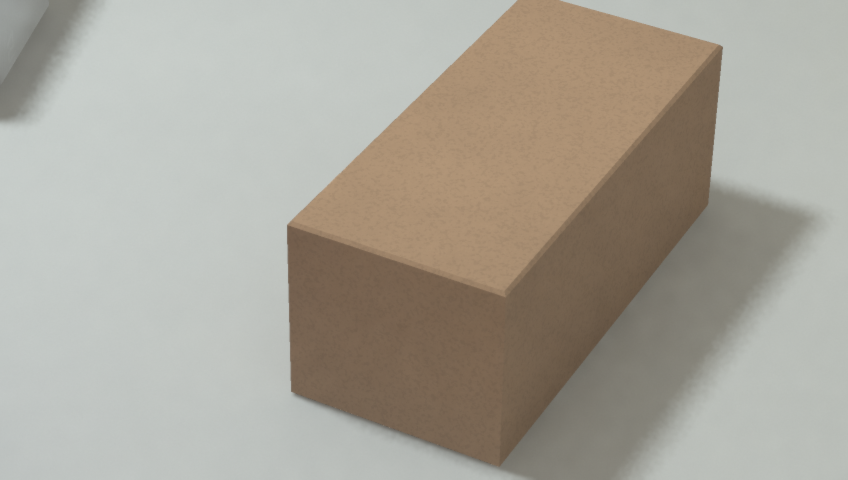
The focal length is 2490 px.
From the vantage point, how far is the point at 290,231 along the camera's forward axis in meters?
0.544

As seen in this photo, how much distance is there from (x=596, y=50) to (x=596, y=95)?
0.80 inches

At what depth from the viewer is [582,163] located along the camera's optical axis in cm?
56.3

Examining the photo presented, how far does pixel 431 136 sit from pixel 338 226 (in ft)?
0.135

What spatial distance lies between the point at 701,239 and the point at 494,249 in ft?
0.337

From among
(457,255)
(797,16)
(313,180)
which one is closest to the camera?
(457,255)

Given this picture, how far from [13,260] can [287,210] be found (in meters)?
0.070

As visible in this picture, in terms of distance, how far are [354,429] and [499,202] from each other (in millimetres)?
61

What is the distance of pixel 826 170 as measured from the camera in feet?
2.127

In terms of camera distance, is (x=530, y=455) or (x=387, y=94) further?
(x=387, y=94)

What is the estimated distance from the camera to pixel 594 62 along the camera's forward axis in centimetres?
59.8

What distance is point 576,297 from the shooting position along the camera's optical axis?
0.563 meters

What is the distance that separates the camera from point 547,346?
555 millimetres

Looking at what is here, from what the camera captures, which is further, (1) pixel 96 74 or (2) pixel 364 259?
(1) pixel 96 74

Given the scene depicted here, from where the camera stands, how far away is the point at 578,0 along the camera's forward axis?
718 mm

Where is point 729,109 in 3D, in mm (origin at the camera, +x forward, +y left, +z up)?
(672, -82, 35)

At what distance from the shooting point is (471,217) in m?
0.545

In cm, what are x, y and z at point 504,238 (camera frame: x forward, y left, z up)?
(53.9, -1.7, 0.0)

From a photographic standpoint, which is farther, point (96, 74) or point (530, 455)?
point (96, 74)

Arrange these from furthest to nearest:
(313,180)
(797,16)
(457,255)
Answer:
(797,16) > (313,180) > (457,255)

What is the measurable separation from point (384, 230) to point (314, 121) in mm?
129

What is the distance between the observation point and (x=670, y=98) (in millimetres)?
585

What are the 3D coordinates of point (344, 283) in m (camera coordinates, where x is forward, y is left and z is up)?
(0.544, 0.017, -0.009)
